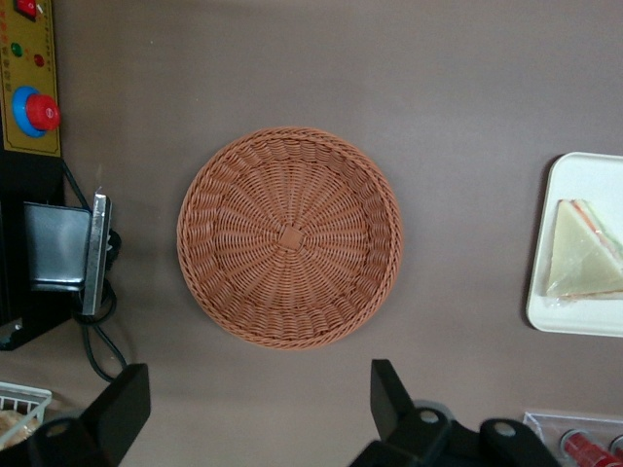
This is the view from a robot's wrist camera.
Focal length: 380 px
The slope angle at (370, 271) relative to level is 56 degrees.
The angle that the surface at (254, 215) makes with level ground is 2 degrees.
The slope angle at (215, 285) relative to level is 56 degrees.
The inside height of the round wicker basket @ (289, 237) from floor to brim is 4.7cm.
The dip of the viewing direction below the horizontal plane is 83 degrees.
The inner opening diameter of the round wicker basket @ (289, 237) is 27.5cm.
